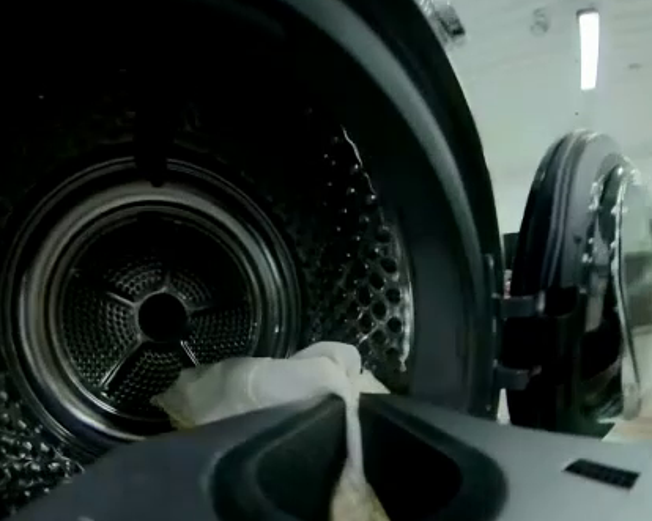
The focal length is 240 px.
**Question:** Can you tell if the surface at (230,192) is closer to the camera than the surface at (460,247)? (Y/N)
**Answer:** N

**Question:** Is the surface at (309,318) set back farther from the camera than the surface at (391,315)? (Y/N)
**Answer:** Y

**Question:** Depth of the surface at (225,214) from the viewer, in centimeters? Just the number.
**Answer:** 47.7

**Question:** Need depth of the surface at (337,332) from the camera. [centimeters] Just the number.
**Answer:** 44.7

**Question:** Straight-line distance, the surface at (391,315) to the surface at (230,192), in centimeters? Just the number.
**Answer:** 39.3

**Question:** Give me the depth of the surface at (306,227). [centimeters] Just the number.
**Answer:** 46.7

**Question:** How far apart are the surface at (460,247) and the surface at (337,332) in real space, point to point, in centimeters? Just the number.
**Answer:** 33.8

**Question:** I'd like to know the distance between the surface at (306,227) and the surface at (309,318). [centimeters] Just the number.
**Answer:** 20.1

